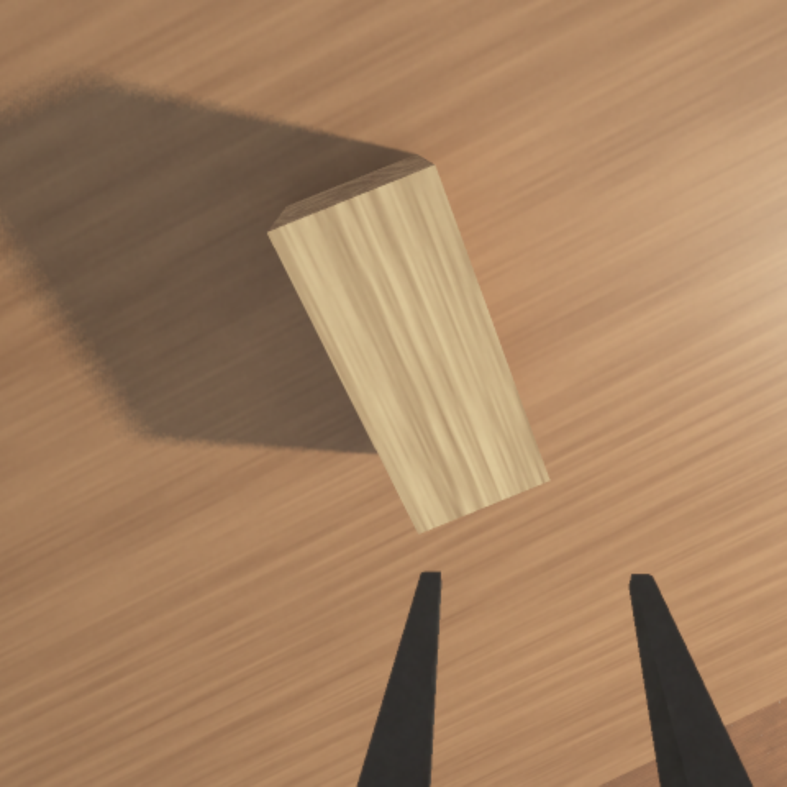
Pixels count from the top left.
Is the block at x=412, y=340 on the left or right of the gripper as seen in the photo?
1: right 2: left
2

distance left right from fingers to point x=430, y=15?
1: left: 30 mm 2: right: 30 mm
1

Would a 300 mm advance of the TCP along its approach vector fall short of point x=430, y=15?
1: Yes 2: No
2

How far apart sideways are the gripper tips and point x=776, y=640, and in what direction?
1: right: 156 mm 2: left: 156 mm
1

Which direction and how far sideways to align the fingertips with point x=776, y=691?
1: right: 165 mm 2: left: 165 mm
1

How far is the block at x=412, y=340 from me, looking through this camera?
1: 191 mm 2: 103 mm
1

